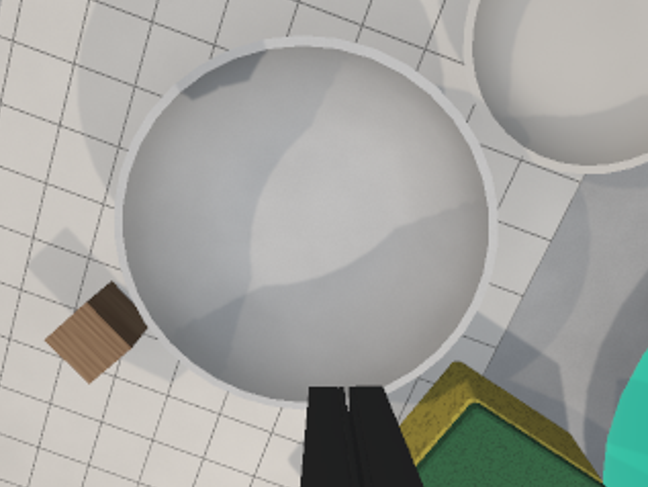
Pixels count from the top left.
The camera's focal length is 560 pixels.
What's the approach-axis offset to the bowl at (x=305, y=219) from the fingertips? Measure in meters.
0.098 m along the approach axis.
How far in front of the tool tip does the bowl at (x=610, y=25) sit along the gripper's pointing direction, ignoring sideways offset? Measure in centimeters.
Estimated 8.8 cm.
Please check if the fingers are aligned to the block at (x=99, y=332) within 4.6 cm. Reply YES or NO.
NO
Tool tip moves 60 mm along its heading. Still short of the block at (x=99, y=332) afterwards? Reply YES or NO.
YES
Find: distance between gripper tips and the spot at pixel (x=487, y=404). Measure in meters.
Around 0.097 m, I'd say.
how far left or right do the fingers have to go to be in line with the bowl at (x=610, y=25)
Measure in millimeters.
98 mm right.
